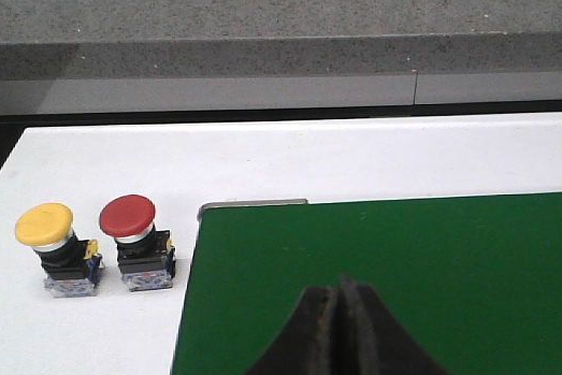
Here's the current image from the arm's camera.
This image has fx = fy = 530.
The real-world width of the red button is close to 1.5 in.
